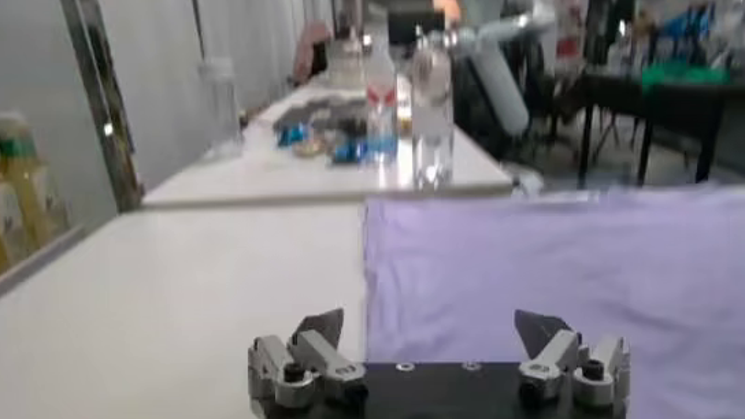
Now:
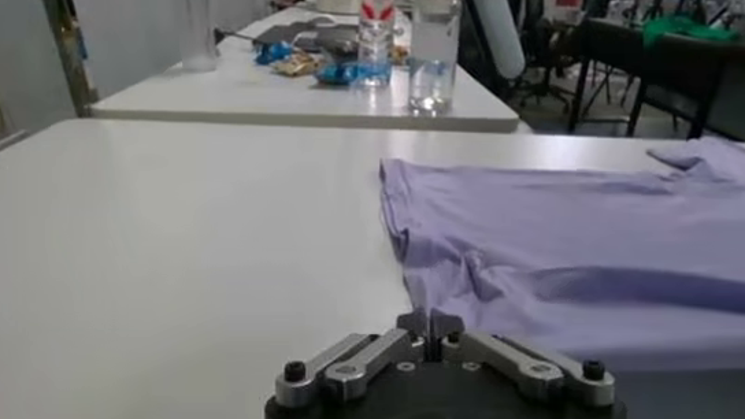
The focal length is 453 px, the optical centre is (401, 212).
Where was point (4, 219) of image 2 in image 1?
[81, 307]
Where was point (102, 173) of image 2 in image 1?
[153, 260]
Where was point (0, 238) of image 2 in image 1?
[79, 323]
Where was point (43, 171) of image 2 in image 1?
[105, 262]
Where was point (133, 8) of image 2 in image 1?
[164, 99]
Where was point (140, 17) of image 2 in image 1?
[170, 105]
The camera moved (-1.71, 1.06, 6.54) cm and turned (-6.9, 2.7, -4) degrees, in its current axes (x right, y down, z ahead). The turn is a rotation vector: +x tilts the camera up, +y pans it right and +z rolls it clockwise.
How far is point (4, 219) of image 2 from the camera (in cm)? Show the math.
Match in image 1: (81, 307)
Lens distortion: small
Without the rotation = (81, 307) rotated by (6.9, -2.7, 4) degrees = (49, 230)
Disparity in x = 49 - 4 = 45 px
Pixels from centre = 49 - 401 = -352 px
Depth = (focal length * move right - pixels from centre * move ahead) / disparity = (453 * (-1.71) - (-352) * 6.54) / 45 = (-774.63 - (-2302.08)) / 45 = 1527.45 / 45 = 33.9 cm
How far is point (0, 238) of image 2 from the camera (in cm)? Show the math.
Match in image 1: (79, 323)
Lens distortion: small
Without the rotation = (79, 323) rotated by (6.9, -2.7, 4) degrees = (47, 246)
Disparity in x = 47 - 0 = 47 px
Pixels from centre = 47 - 401 = -354 px
Depth = (focal length * move right - pixels from centre * move ahead) / disparity = (453 * (-1.71) - (-354) * 6.54) / 47 = (-774.63 - (-2315.16)) / 47 = 1540.53 / 47 = 32.8 cm
